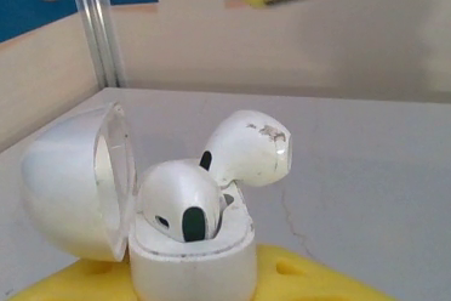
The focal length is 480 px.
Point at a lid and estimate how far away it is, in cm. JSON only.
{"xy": [79, 163], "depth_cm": 7.0}
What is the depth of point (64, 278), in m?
0.074
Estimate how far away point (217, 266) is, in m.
0.067
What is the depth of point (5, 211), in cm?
49.3
